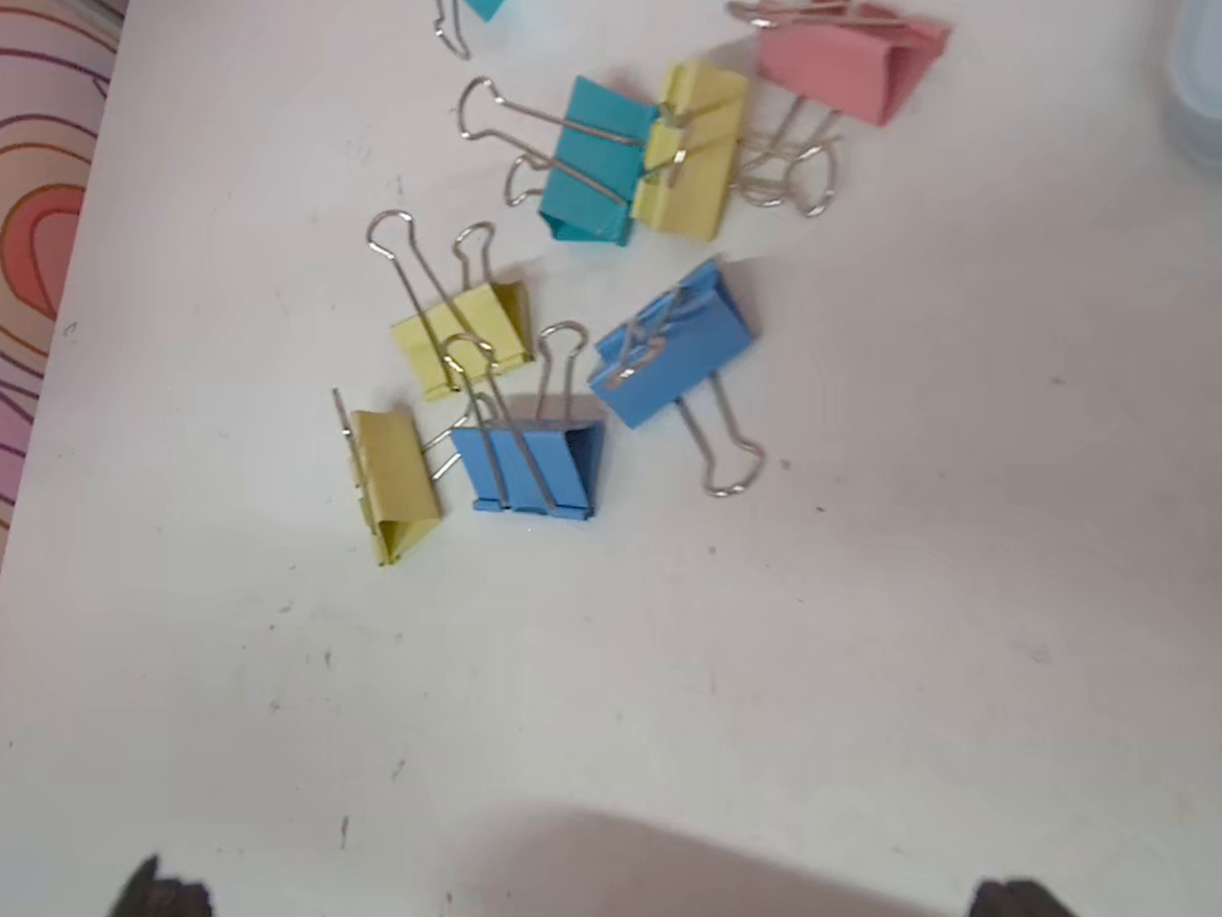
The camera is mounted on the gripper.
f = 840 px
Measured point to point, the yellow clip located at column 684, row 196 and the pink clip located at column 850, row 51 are 6.6 cm apart.
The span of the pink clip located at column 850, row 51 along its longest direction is 5.5 cm.
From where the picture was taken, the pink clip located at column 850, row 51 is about 26.0 cm away.
